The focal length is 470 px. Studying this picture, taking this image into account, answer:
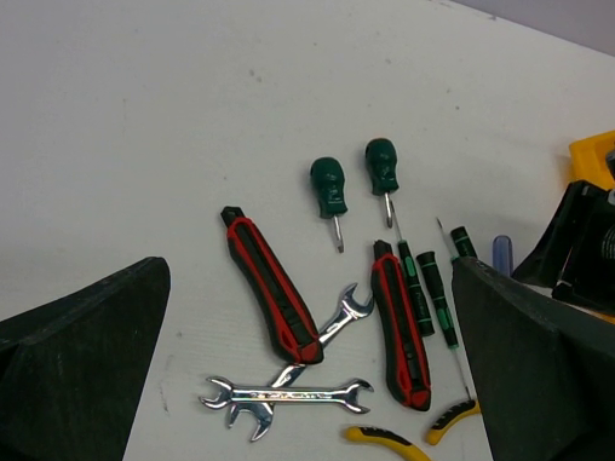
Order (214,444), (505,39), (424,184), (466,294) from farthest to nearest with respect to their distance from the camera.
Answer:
1. (505,39)
2. (424,184)
3. (214,444)
4. (466,294)

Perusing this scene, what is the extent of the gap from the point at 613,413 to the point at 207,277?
0.37m

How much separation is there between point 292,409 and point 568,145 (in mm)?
516

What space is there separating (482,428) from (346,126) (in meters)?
0.34

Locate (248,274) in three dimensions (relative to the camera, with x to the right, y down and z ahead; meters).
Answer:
(-0.051, 0.038, 0.415)

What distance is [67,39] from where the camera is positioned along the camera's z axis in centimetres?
46.0

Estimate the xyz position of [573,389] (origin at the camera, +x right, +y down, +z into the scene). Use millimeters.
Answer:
(44, 26, 77)

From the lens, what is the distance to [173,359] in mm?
380

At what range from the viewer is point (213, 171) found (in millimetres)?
454

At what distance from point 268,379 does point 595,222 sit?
302 mm

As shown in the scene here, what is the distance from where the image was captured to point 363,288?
454mm

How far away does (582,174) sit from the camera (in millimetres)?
575

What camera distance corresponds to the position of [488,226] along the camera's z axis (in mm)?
532

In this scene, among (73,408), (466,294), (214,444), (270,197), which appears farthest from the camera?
(270,197)

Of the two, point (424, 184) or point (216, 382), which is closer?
point (216, 382)

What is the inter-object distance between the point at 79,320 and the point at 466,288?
0.10 meters

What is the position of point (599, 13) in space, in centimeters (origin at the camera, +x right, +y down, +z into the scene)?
(44.7, -33.1, 68.6)

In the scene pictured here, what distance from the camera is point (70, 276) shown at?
0.38 m

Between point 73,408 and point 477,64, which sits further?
point 477,64

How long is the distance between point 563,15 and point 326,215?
0.54m

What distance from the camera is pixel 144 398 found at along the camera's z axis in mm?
364

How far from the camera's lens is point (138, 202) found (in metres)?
0.42

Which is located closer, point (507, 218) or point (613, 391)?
point (613, 391)
